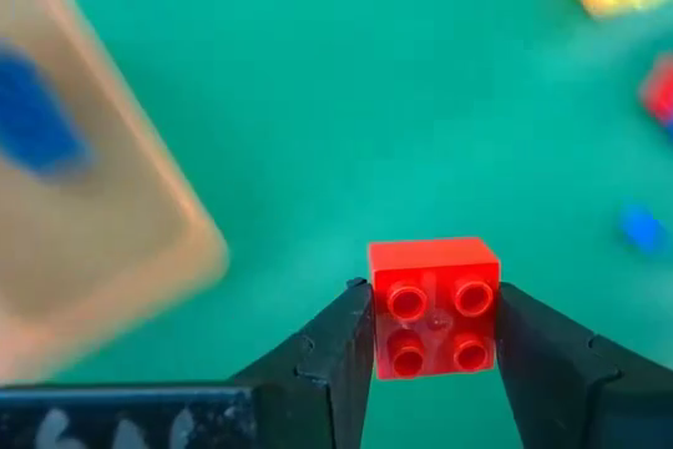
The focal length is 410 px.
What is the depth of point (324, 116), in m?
0.32
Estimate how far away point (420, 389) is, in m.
0.35
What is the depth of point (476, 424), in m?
0.38
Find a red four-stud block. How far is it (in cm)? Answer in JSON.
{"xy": [434, 275], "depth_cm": 9.9}
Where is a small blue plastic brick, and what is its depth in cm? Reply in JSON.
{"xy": [641, 228], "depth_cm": 46.9}
